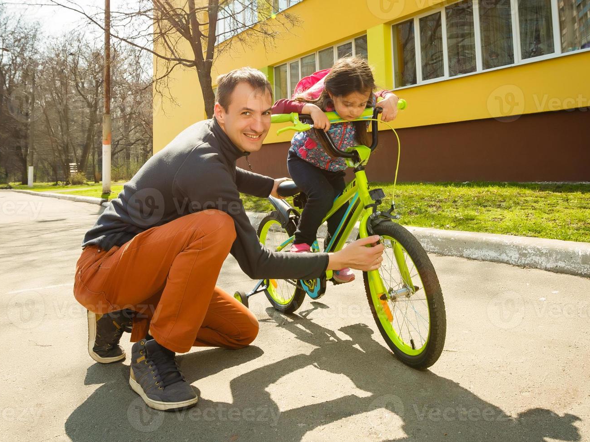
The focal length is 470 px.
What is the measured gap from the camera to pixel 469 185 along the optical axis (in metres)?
8.39

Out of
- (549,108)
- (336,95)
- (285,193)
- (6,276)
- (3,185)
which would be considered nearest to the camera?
(336,95)

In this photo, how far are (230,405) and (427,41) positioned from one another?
10.6 m

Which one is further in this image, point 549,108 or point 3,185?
point 3,185

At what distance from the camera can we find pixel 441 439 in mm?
1754

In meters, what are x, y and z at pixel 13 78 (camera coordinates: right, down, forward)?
(-21.44, -10.84, 36.09)

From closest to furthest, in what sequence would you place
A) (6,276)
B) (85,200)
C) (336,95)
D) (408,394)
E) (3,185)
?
(408,394), (336,95), (6,276), (85,200), (3,185)

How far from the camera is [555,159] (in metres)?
8.40

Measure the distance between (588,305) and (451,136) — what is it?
752 centimetres

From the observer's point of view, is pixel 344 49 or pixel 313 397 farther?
pixel 344 49

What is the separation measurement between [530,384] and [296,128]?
5.62 ft

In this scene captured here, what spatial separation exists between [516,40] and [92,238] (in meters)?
9.38

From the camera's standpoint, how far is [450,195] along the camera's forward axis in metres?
7.01

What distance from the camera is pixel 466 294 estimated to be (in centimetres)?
354

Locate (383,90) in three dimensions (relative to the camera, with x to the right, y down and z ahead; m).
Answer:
(0.58, -0.86, 3.11)

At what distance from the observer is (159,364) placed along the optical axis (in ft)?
7.22

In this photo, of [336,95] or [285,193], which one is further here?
[285,193]

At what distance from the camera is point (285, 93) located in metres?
15.4

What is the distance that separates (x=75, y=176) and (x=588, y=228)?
33587mm

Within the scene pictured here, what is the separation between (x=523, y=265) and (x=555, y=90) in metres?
5.86

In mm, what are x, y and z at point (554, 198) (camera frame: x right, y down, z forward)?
(3296, -284, 6001)

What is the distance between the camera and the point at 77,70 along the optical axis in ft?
94.7

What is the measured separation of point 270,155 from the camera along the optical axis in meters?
15.2
